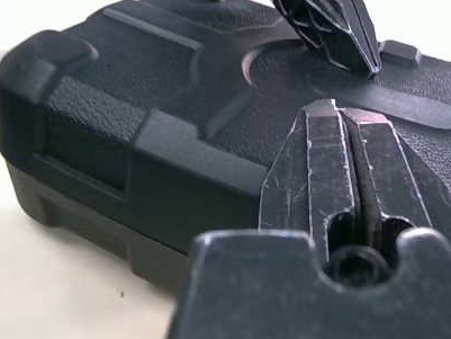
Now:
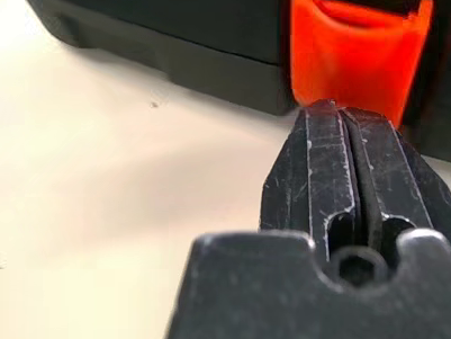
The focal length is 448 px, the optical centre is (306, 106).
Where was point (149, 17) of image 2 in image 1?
[132, 217]
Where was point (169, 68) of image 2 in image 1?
[137, 261]
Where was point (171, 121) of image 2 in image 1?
[128, 316]
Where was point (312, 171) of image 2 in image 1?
on the gripper
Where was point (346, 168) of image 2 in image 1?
on the gripper
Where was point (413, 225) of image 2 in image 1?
on the gripper
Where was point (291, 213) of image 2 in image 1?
on the gripper
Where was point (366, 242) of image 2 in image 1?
on the gripper
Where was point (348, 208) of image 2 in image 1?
on the gripper
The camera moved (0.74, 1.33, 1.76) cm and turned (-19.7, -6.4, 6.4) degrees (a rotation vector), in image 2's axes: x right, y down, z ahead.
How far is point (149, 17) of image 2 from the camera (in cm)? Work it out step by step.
In image 1: (132, 217)
Lens distortion: small
With the camera's turn undone = (132, 217) rotated by (19.7, 6.4, -6.4) degrees = (196, 74)
Shift in y = 74 - 17 = 57 px
Pixels from centre = 74 - 106 = -32 px
Depth = (focal length * move down - pixels from centre * move ahead) / shift = (448 * 1.33 - (-32) * 1.76) / 57 = (595.84 - (-56.32)) / 57 = 652.16 / 57 = 11.4 cm
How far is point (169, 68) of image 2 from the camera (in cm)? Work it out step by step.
In image 1: (137, 261)
Lens distortion: small
With the camera's turn undone = (137, 261) rotated by (19.7, 6.4, -6.4) degrees = (209, 112)
Shift in y = 112 - 68 = 44 px
Pixels from centre = 112 - 106 = 6 px
Depth = (focal length * move down - pixels from centre * move ahead) / shift = (448 * 1.33 - 6 * 1.76) / 44 = (595.84 - 10.56) / 44 = 585.28 / 44 = 13.3 cm
